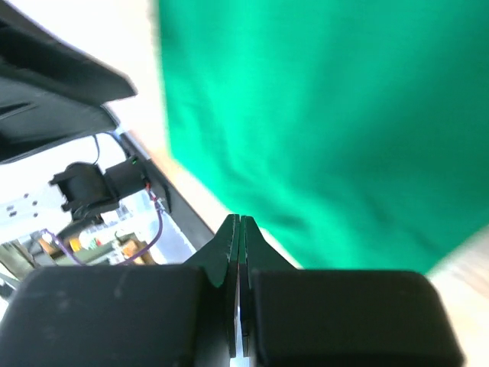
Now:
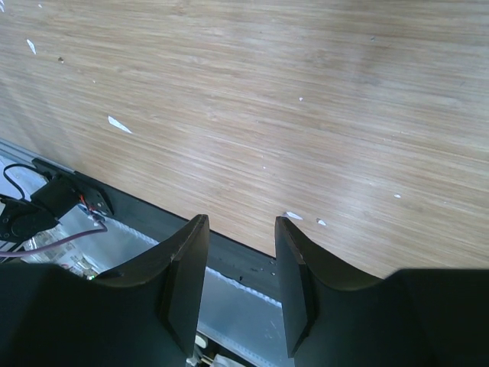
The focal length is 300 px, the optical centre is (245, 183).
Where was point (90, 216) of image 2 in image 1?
[152, 202]
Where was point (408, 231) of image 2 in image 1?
out of view
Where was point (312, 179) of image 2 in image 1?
hidden
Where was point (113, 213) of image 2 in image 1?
[170, 211]
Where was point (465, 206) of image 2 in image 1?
out of view
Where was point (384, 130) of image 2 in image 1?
out of view
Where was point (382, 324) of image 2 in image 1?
on the gripper
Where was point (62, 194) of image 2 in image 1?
[131, 177]
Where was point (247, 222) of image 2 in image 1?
hidden
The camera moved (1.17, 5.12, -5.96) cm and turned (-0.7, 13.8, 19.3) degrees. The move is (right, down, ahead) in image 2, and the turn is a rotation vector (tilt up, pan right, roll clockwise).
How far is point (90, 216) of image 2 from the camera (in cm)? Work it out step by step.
Same point in image 1: (152, 202)
Lens distortion: small
With the camera's turn undone = (152, 202) rotated by (0.7, -13.8, -19.3) degrees = (79, 246)
Shift in y = 246 - 216 = 30 px
Pixels from centre = 246 - 183 = 63 px
Depth = (focal length × move down - pixels from centre × move ahead) / shift = (300 × 5.12 - 63 × (-5.96)) / 30 = (1536 - (-375.48)) / 30 = 1911.48 / 30 = 63.7 cm
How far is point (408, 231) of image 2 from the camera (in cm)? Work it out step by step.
Same point in image 1: out of view, so can't triangulate
Depth by eye ≈ 24.0 cm
